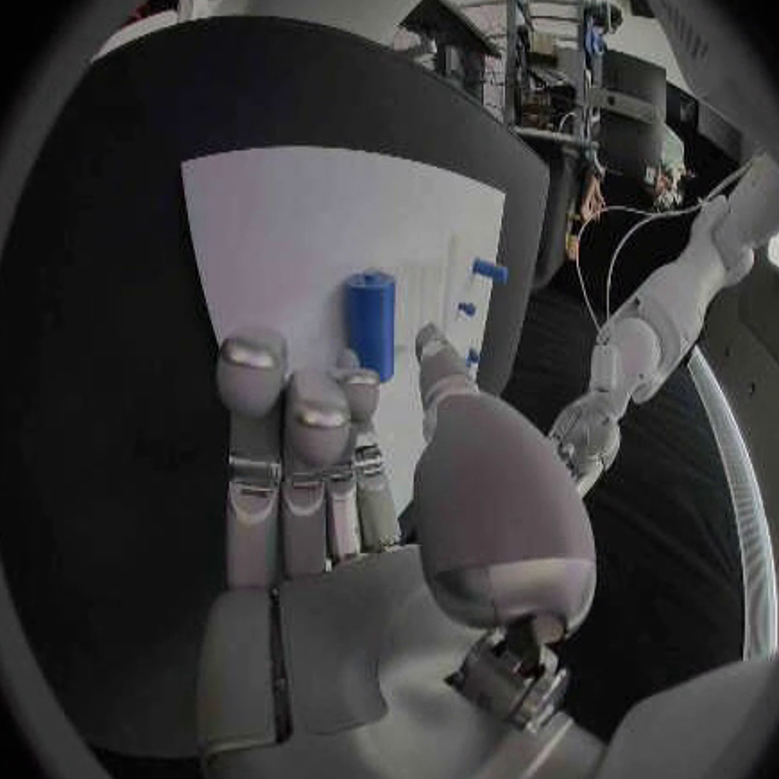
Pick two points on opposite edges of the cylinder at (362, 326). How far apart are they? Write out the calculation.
Actual size ≈ 3.5 cm
Edge pixels: (344, 326), (394, 326)
Apparent size = 394 - 344 = 50 px
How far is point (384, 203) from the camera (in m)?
0.150
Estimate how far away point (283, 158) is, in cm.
9.0
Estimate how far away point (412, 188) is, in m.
0.164
